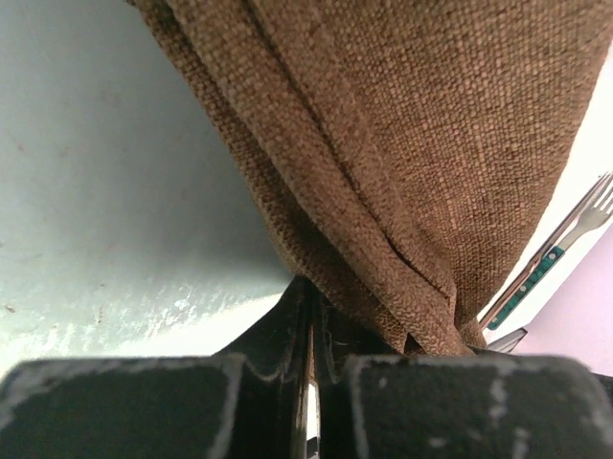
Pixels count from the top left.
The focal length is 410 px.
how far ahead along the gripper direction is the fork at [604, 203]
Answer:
22.0 centimeters.
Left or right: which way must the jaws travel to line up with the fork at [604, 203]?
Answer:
Right.
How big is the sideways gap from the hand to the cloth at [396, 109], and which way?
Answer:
Right by 1.9 centimeters.
